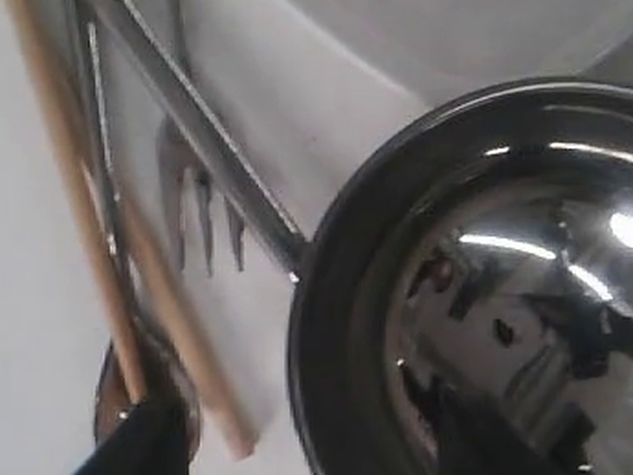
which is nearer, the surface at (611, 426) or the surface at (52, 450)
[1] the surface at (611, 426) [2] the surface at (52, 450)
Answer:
1
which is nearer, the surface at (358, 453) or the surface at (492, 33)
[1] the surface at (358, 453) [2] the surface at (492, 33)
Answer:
1
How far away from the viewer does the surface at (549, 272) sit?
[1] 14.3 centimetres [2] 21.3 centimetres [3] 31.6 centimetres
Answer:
2
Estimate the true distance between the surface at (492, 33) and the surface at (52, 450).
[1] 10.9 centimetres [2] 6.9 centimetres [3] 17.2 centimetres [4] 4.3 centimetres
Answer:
3
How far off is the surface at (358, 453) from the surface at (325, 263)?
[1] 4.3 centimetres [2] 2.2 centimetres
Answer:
1
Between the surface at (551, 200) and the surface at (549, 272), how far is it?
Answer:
1.7 centimetres
